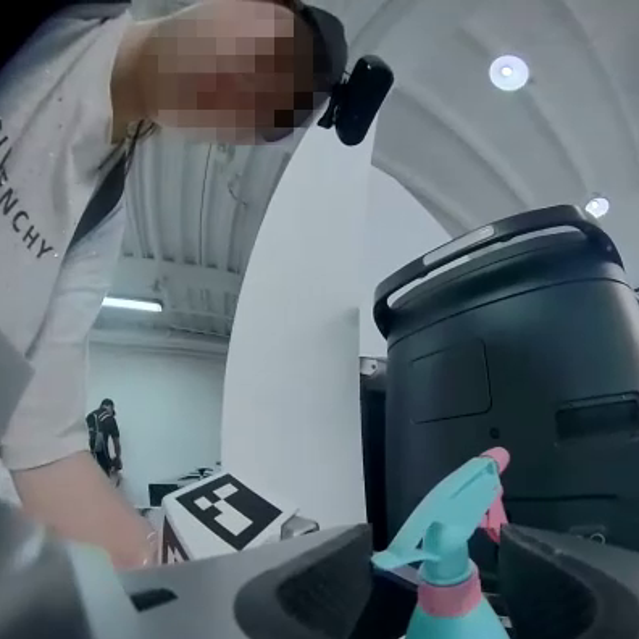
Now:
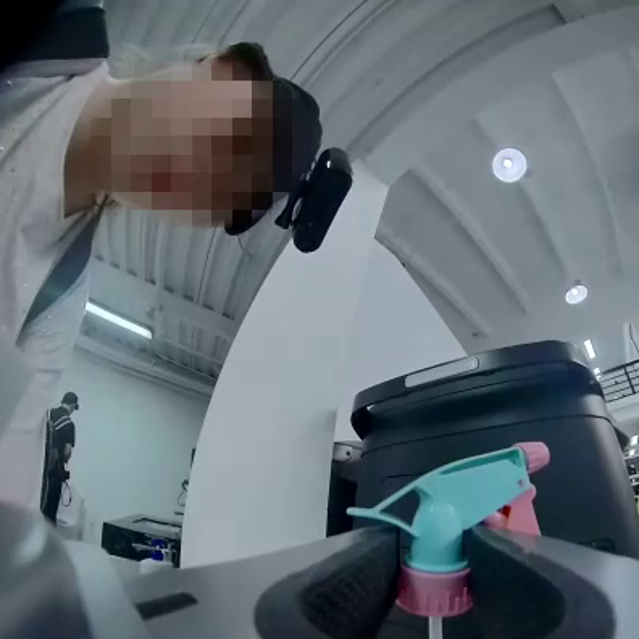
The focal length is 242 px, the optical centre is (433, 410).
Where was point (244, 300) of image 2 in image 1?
[245, 249]
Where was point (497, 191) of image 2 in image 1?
[500, 102]
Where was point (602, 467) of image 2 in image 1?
[626, 330]
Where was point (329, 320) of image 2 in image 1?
[339, 228]
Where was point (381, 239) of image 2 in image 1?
[378, 165]
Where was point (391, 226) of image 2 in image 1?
[386, 152]
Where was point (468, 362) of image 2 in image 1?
[484, 231]
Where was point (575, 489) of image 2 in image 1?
[599, 346]
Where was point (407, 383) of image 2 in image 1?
[425, 262]
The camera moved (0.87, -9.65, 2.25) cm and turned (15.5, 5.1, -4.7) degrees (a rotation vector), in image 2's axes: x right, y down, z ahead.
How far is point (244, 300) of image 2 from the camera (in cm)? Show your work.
In image 1: (245, 249)
Lens distortion: too large to triangulate
Depth ≈ 191.6 cm
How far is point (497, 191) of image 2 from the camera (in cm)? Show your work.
In image 1: (500, 102)
Lens distortion: too large to triangulate
Depth ≈ 325.6 cm
